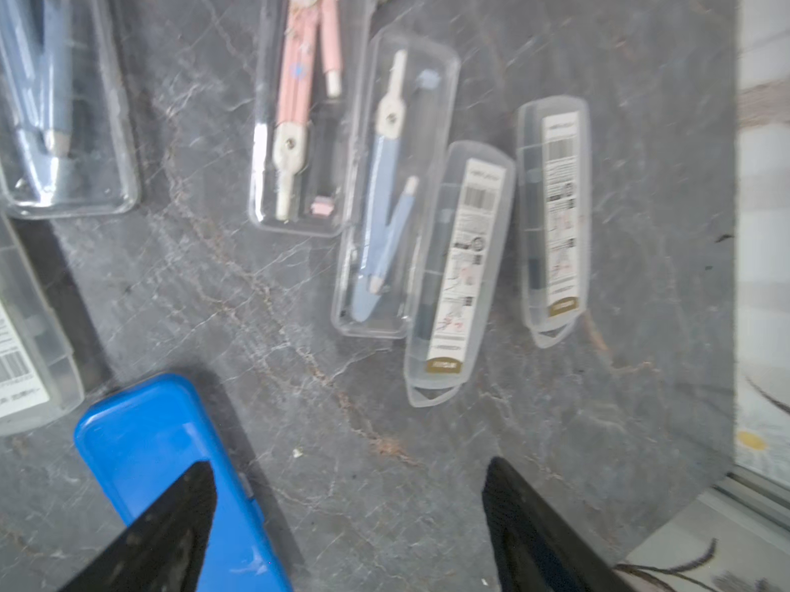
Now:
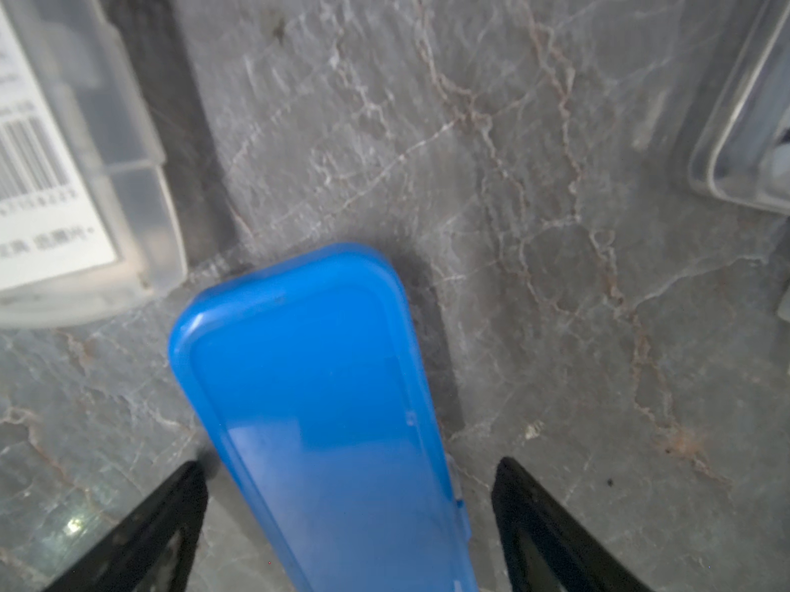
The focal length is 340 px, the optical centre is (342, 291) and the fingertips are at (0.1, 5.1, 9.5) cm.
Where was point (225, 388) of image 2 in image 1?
[105, 452]
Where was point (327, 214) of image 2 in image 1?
[159, 358]
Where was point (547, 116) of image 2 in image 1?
[260, 305]
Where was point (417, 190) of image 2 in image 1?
[204, 342]
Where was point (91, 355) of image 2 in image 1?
[26, 447]
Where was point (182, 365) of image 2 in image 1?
[81, 444]
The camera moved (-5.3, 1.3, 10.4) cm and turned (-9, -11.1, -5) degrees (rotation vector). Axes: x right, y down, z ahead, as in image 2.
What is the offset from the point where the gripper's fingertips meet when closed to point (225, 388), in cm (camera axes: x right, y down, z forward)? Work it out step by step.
In image 1: (105, 452)
Lens distortion: small
Corrected for the turn = (105, 452) rotated by (9, 11.1, 5) degrees = (192, 363)
Shift in x = 192 − 225 = -33 px
Pixels from centre = 192 − 342 = -150 px
Depth = (focal length × move right − pixels from centre × move ahead) ÷ shift = (340 × (-5.3) − (-150) × 10.4) ÷ (-33) = (-1802 − (-1560)) ÷ (-33) = -242 ÷ (-33) = 7.3 cm
Right of the camera ≈ -2.5 cm
Down from the camera ≈ 1.9 cm
From the fingertips = (right, down, depth) − fingertips = (-2.5, 1.9, 7.3) − (0.1, 5.1, 9.5) = (-2.6, -3.2, -2.2) cm
Is that point where the fingertips would close? no
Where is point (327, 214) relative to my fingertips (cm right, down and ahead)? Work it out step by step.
In image 1: (159, 358)
Lens distortion: small
Corrected for the turn = (159, 358) rotated by (9, 11.1, 5) degrees = (236, 289)
Shift in x = 236 − 327 = -91 px
Pixels from centre = 236 − 342 = -106 px
Depth = (focal length × move right − pixels from centre × move ahead) ÷ shift = (340 × (-5.3) − (-106) × 10.4) ÷ (-91) = (-1802 − (-1102.4)) ÷ (-91) = -699.6 ÷ (-91) = 7.7 cm
Right of the camera = (x − centre x) × depth ÷ focal length = (327 − 342) × 7.7 ÷ 340 = -0.3 cm
Down from the camera = (y − centre y) × depth ÷ focal length = (214 − 291) × 7.7 ÷ 340 = -1.7 cm
From the fingertips = (right, down, depth) − fingertips = (-0.3, -1.7, 7.7) − (0.1, 5.1, 9.5) = (-0.4, -6.8, -1.8) cm
Is that point where the fingertips would close? no
